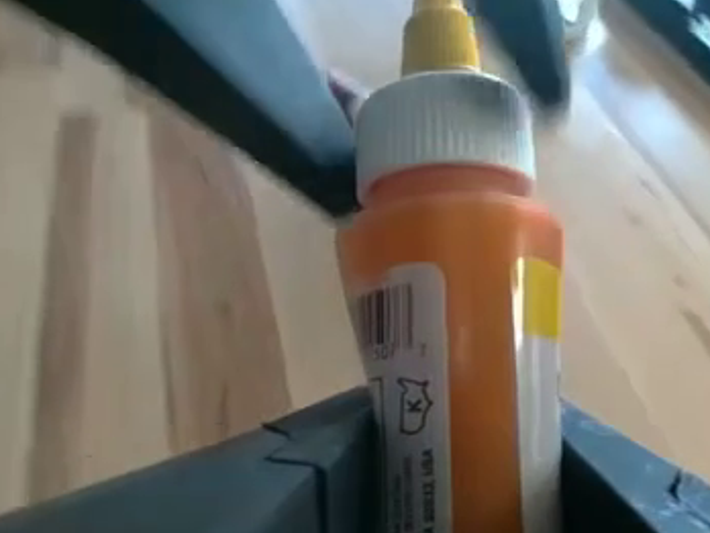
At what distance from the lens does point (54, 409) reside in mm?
231

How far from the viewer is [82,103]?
0.357 metres

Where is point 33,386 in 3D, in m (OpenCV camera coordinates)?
(-0.113, 0.043, 0.237)

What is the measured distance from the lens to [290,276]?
0.933 ft

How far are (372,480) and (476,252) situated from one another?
0.032 m

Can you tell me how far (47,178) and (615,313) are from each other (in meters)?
0.264

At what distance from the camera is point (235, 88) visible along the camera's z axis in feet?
0.315

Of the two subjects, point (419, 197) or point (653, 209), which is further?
point (653, 209)

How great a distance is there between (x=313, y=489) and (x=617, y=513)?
0.104 ft

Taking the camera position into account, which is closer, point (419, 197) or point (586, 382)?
point (419, 197)

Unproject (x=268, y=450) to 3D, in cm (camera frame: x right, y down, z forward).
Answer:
(-0.9, 1.9, 6.9)

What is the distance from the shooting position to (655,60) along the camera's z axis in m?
0.456

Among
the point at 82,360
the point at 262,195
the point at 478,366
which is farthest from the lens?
the point at 262,195

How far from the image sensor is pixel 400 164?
0.294ft

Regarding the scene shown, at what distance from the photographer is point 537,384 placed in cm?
7.9

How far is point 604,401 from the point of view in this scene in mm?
252

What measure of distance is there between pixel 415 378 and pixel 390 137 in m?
0.034

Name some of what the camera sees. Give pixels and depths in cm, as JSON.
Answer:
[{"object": "orange bottle", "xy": [449, 352], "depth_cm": 7.9}]
